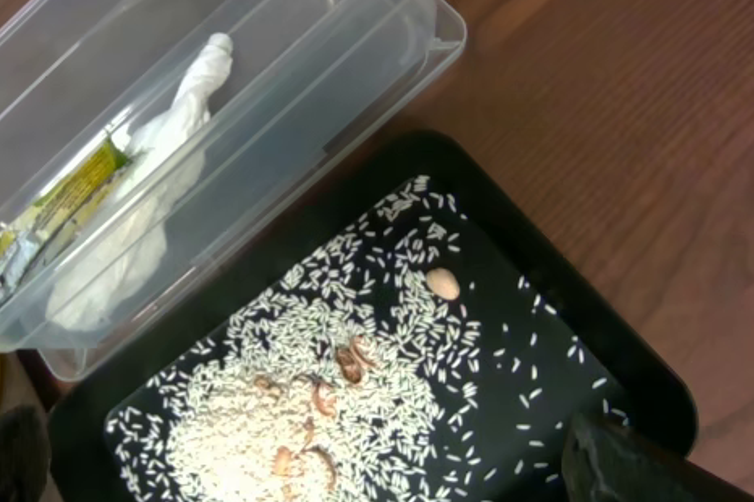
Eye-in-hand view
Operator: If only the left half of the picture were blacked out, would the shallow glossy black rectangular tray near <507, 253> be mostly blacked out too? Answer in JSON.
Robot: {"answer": "no"}
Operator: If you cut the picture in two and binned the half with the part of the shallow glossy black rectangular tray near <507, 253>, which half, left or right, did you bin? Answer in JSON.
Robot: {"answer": "right"}
